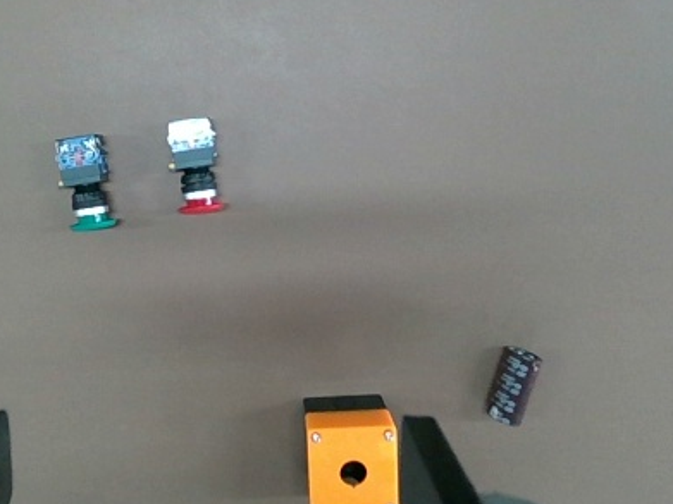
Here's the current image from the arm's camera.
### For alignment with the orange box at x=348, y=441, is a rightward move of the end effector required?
Yep.

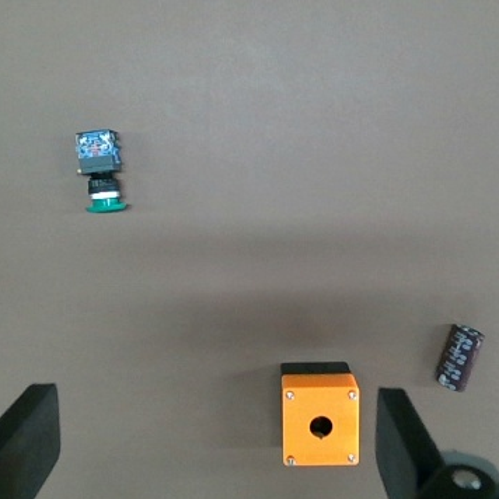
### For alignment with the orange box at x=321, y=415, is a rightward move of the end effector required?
Yep.

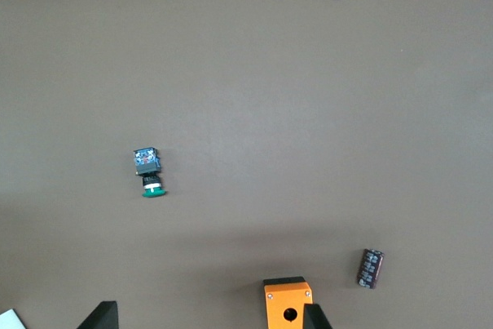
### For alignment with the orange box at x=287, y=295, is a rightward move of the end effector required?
Yep.

